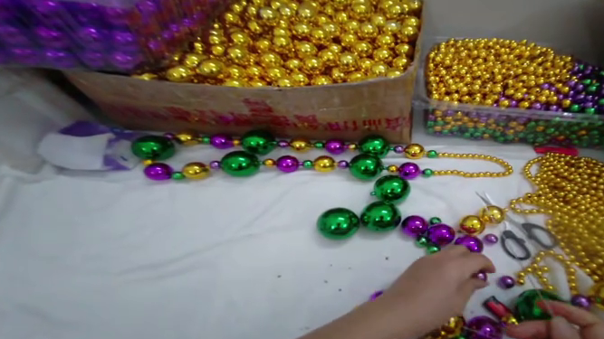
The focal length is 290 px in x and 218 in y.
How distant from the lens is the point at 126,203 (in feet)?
1.762

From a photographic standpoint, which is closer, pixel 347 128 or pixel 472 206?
pixel 472 206

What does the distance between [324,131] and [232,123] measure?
0.161 meters

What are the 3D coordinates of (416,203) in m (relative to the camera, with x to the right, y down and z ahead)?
(0.177, 0.071, 0.426)

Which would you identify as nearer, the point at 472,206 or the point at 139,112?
the point at 472,206

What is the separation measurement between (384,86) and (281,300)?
0.387 metres

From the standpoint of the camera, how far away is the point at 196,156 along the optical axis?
0.608m

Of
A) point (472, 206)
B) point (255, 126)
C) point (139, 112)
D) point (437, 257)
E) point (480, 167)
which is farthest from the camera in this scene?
point (139, 112)

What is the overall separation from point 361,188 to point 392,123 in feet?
0.503

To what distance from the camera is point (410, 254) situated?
377mm

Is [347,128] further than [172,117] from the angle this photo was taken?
No

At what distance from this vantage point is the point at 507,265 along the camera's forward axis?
0.331 meters

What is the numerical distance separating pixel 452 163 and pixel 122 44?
1.657 feet

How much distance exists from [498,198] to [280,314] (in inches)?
14.29

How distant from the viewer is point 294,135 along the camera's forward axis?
555 millimetres

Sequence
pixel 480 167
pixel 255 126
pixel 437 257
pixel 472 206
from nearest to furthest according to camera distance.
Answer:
1. pixel 437 257
2. pixel 472 206
3. pixel 480 167
4. pixel 255 126

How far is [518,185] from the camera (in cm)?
40.3

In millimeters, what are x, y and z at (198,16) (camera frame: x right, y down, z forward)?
(-158, -337, 547)

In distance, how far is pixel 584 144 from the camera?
0.425 m

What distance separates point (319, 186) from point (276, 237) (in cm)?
12.0

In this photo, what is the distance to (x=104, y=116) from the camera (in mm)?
688

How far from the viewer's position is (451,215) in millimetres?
392

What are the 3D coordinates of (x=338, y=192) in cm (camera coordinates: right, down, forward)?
(6.2, 4.8, 47.2)
